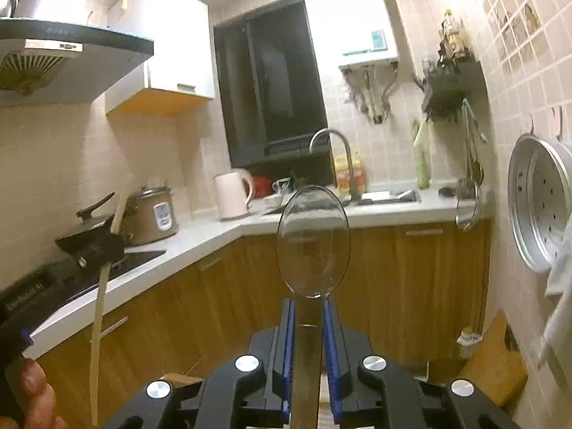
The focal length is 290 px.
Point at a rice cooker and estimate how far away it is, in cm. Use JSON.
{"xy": [156, 214], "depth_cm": 113.9}
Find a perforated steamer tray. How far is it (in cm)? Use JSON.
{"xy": [539, 207], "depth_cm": 48.3}
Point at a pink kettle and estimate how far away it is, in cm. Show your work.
Pixel: (232, 193)
Edge pixels: (217, 196), (254, 192)
Size in pixels = sqrt((254 - 217)**2 + (196 - 192)**2) = 37 px
Real size ~ 18.5 cm
Distance = focal length * real size / size in pixels = 290 * 18.5 / 37 = 145.0 cm
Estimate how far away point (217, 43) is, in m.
1.62
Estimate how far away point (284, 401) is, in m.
0.07
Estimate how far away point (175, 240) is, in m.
1.10
